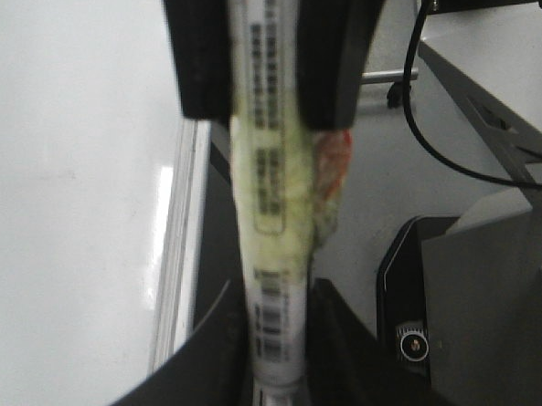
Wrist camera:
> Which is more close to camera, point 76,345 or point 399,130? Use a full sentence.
Of point 76,345 and point 399,130, the camera is closer to point 76,345.
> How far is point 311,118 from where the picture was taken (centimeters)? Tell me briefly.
The camera depth at point 311,118 is 6.8 cm.
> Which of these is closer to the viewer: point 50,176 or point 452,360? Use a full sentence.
In the depth comparison of point 50,176 and point 452,360, the closer one is point 50,176.
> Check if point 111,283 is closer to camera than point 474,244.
Yes
